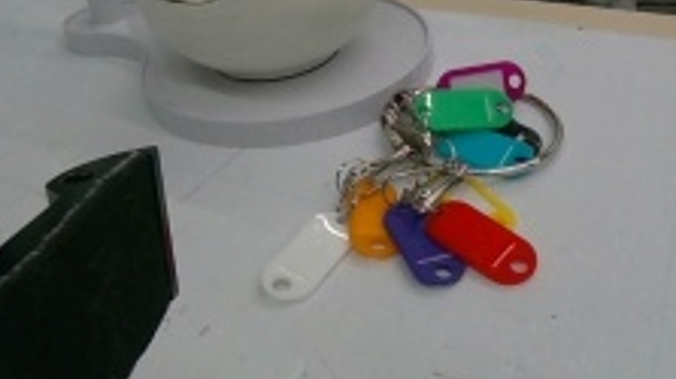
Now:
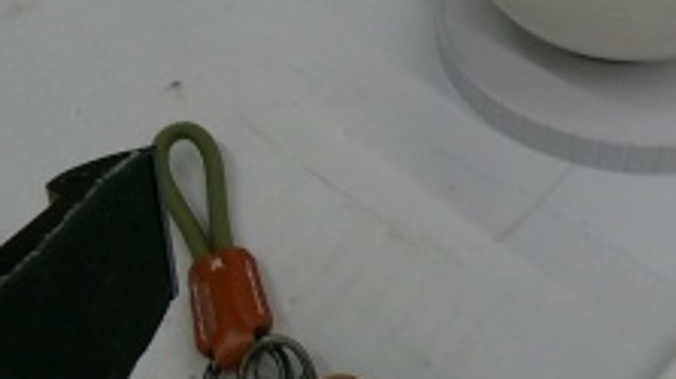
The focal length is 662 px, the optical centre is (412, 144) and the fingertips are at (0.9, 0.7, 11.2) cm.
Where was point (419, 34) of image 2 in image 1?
[131, 95]
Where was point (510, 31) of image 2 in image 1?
[197, 74]
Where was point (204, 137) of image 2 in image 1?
out of view
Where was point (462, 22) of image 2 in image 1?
[161, 77]
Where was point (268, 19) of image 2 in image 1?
out of view
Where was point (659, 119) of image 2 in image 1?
[299, 104]
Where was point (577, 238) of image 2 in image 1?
[240, 188]
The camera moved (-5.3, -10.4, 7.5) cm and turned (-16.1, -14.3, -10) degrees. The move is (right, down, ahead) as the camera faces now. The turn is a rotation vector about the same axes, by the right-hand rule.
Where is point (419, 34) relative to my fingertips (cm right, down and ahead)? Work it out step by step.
Match in image 1: (131, 95)
Lens distortion: small
With the camera's turn undone = (131, 95) rotated by (16.1, 14.3, 10) degrees = (327, -126)
Shift in y = -126 - 34 = -160 px
Pixels from centre = -126 - 144 = -270 px
Depth = (focal length * move down - pixels from centre * move ahead) / shift = (662 * (-10.4) - (-270) * 7.5) / (-160) = (-6884.8 - (-2025)) / (-160) = -4859.8 / (-160) = 30.4 cm
Right of the camera = (x - centre x) * depth / focal length = (419 - 412) * 30.4 / 662 = 0.3 cm
Down from the camera = (y - centre y) * depth / focal length = (34 - 144) * 30.4 / 662 = -5.1 cm
From the fingertips = (right, down, depth) - fingertips = (0.3, -5.1, 30.4) - (0.9, 0.7, 11.2) = (-0.6, -5.8, 19.2) cm
Would closing now pinch that exact spot? no
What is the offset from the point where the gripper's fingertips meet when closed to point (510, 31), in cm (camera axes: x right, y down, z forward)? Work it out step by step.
Match in image 1: (197, 74)
Lens distortion: small
With the camera's turn undone = (197, 74) rotated by (16.1, 14.3, 10) degrees = (392, -141)
Shift in y = -141 - 31 = -172 px
Pixels from centre = -141 - 144 = -285 px
Depth = (focal length * move down - pixels from centre * move ahead) / shift = (662 * (-10.4) - (-285) * 7.5) / (-172) = (-6884.8 - (-2137.5)) / (-172) = -4747.3 / (-172) = 27.6 cm
Right of the camera = (x - centre x) * depth / focal length = (510 - 412) * 27.6 / 662 = 4.1 cm
Down from the camera = (y - centre y) * depth / focal length = (31 - 144) * 27.6 / 662 = -4.7 cm
From the fingertips = (right, down, depth) - fingertips = (4.1, -4.7, 27.6) - (0.9, 0.7, 11.2) = (3.2, -5.4, 16.4) cm
Would closing now pinch that exact spot? no
